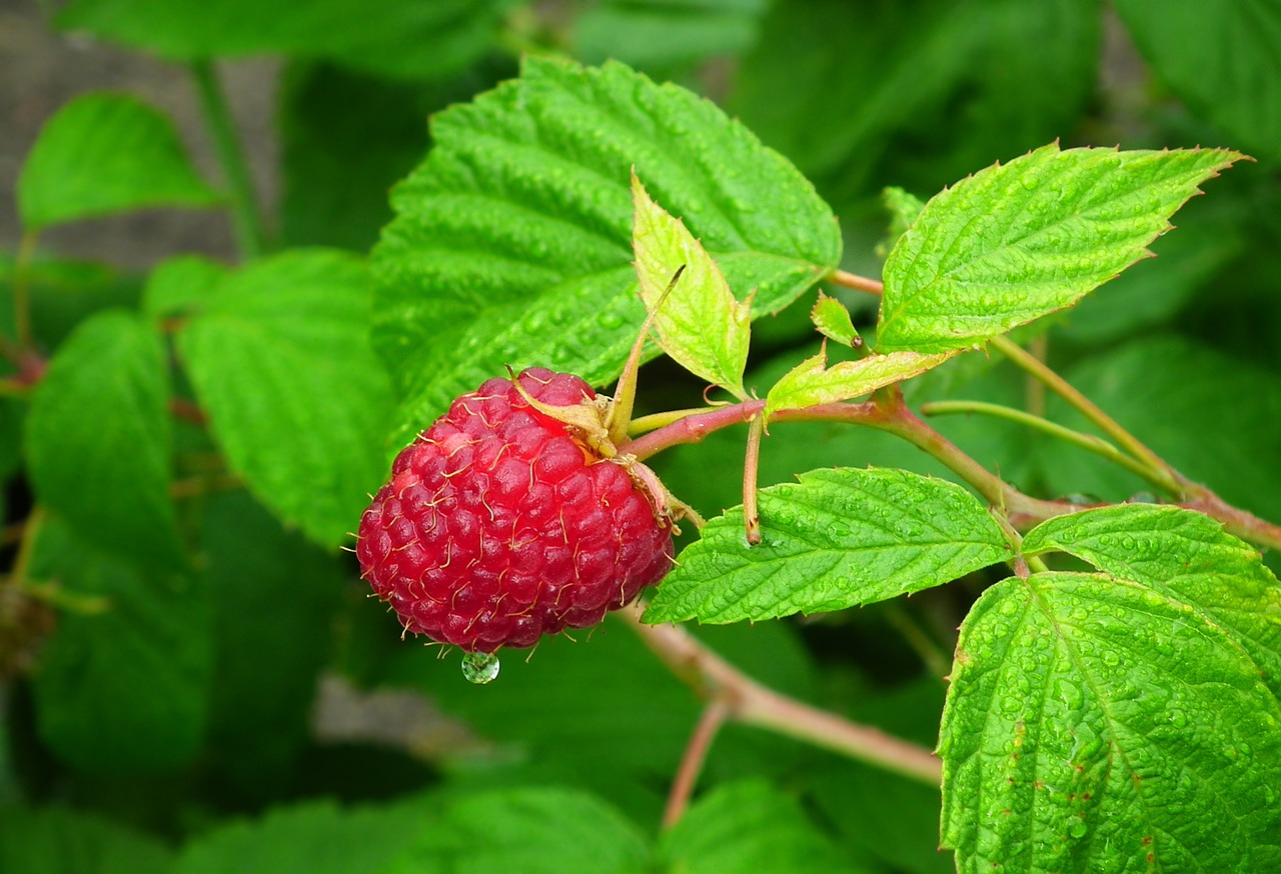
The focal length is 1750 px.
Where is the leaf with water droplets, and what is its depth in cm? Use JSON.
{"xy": [571, 227], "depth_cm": 13.5}
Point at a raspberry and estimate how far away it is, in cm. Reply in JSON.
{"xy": [510, 524], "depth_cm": 11.0}
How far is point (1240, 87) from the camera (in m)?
0.176
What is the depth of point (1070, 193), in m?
0.116
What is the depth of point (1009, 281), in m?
0.115
